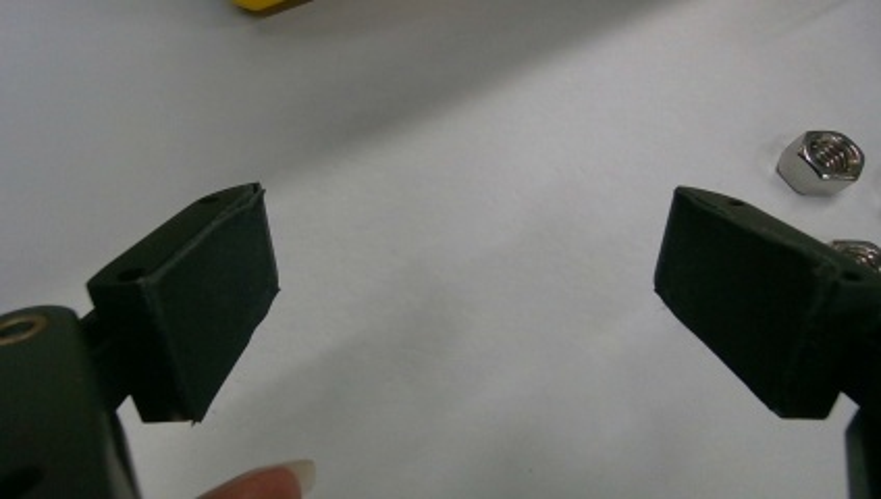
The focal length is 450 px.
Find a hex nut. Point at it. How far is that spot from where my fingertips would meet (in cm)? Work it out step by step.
Where the fingertips would meet: pixel (460, 230), depth ≈ 10.8 cm
Hex nut: pixel (821, 163), depth ≈ 15.8 cm
Ahead = object depth - fingertip depth = 15.8 - 10.8 = 5.0 cm
Right of the fingertips ≈ 13.0 cm
Down from the fingertips ≈ -2.6 cm
Distance = sqrt(ahead^2 + right^2 + down^2) = sqrt(5.0^2 + 13.0^2 + (-2.6)^2) = 14.2 cm
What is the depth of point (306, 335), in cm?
14.2
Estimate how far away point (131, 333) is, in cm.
6.4
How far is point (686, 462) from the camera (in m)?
0.13
